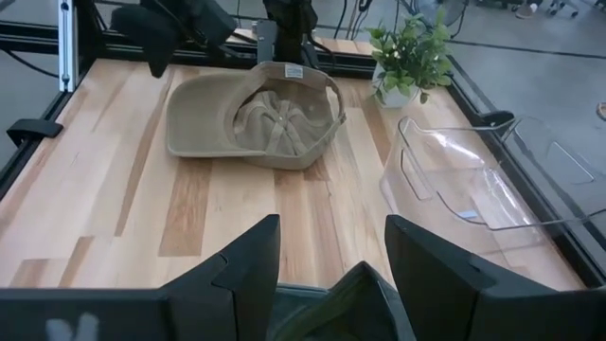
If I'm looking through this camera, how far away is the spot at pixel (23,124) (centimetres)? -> I'd say 42.7 centimetres.
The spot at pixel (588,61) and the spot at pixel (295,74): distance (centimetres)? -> Best guess: 421.7 centimetres.
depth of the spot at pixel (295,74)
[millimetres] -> I'd say 523 millimetres.
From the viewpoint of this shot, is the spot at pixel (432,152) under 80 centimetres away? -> yes
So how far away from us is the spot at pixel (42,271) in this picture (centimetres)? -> Roughly 31.2 centimetres from the viewpoint.
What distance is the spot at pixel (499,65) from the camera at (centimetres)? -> 291.7 centimetres from the camera.
